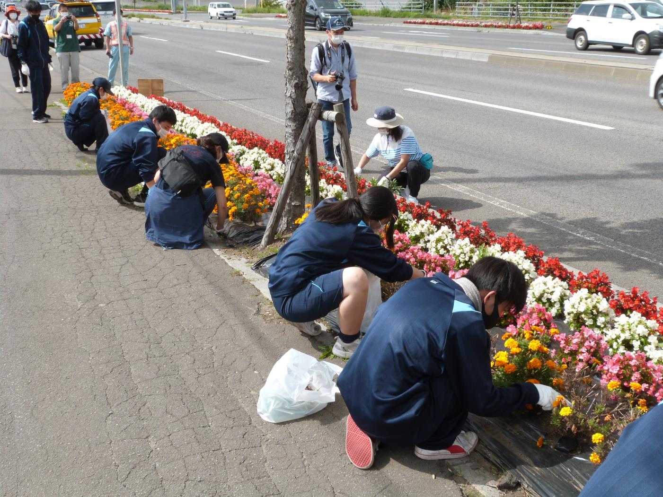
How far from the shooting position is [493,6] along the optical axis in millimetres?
41625

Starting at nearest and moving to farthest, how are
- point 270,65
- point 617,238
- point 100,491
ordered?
1. point 100,491
2. point 617,238
3. point 270,65

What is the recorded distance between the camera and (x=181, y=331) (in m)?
4.76

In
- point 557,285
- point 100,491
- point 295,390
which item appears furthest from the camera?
point 557,285

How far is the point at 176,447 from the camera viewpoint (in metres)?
3.51

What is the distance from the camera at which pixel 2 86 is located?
17703mm

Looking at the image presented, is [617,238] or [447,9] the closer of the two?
[617,238]

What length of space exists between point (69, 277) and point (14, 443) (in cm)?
233

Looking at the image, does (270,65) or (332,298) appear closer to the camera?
(332,298)

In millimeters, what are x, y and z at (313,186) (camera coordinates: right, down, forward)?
(-164, -580, 6199)

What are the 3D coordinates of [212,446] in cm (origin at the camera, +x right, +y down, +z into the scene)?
(-63, 105, 353)

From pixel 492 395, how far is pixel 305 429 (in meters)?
1.10

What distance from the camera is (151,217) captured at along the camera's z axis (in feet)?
20.7

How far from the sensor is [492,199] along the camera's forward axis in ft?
25.3

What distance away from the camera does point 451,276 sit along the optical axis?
16.1ft

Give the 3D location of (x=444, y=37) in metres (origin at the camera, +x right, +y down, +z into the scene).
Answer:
(4.98, -9.33, 29.27)

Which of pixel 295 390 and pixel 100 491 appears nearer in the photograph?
pixel 100 491

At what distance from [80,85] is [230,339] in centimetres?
1037

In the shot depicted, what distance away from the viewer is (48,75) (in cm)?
1220

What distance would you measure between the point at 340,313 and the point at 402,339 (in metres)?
1.14

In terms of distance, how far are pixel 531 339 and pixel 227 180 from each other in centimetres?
388

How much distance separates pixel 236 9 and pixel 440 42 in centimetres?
4231

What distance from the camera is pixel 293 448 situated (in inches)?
139
